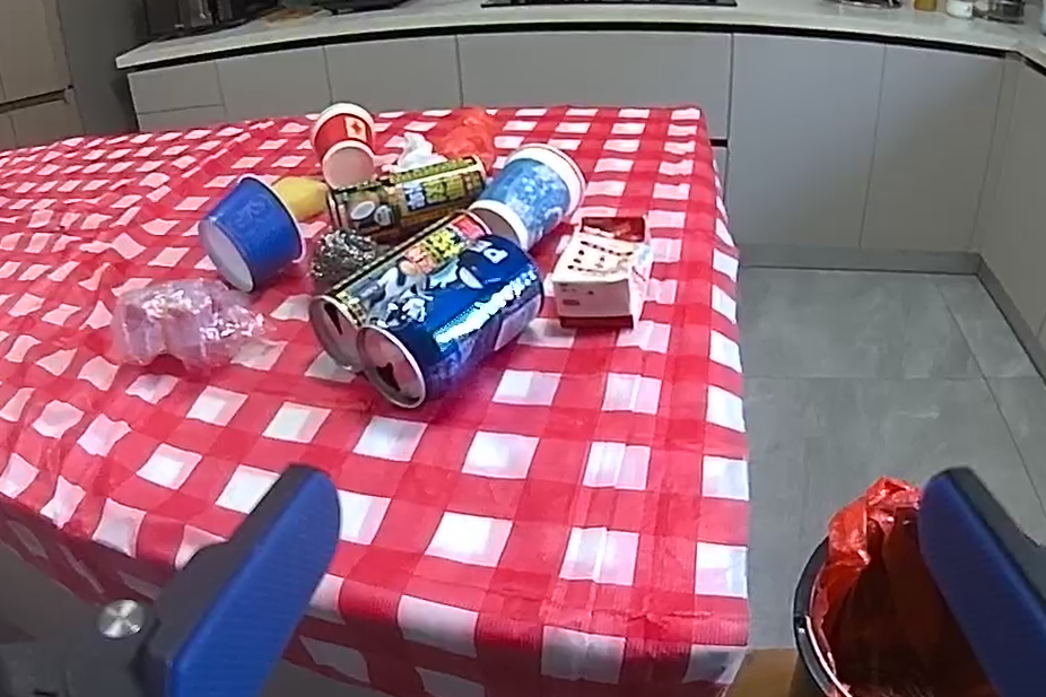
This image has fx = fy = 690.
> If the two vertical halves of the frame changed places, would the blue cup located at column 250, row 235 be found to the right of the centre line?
yes
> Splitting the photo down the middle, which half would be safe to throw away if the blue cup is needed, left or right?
right
